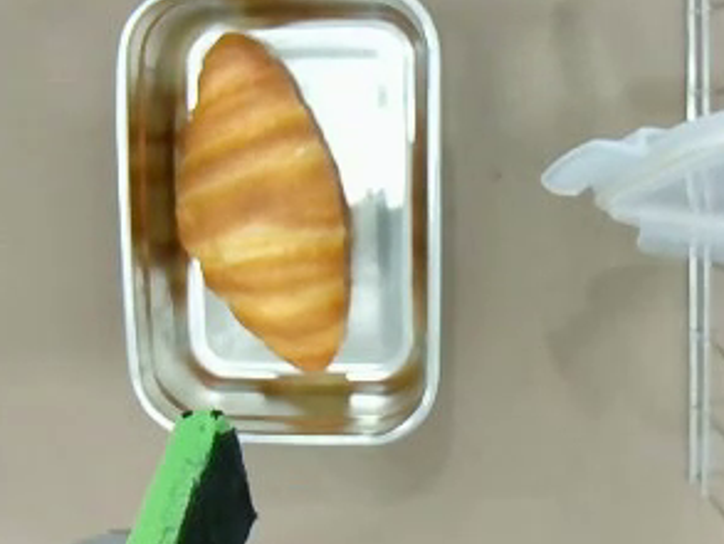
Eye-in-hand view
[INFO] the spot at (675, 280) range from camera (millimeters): 395
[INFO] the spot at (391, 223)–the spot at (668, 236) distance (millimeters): 124
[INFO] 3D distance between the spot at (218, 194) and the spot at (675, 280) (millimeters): 207
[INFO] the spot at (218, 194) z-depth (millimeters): 359
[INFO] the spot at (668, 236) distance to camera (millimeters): 387
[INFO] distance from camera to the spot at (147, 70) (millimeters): 359
